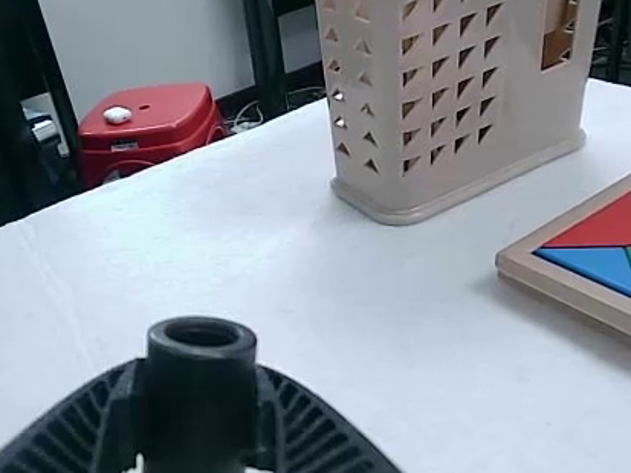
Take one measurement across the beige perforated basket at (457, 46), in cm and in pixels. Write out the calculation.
Real span ≈ 12.6 cm
Opposite edges: (324, 66), (588, 66)
Apparent span = 588 - 324 = 264 px
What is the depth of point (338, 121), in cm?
34.5
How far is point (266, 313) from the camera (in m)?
0.306
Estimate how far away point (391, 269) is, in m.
0.312
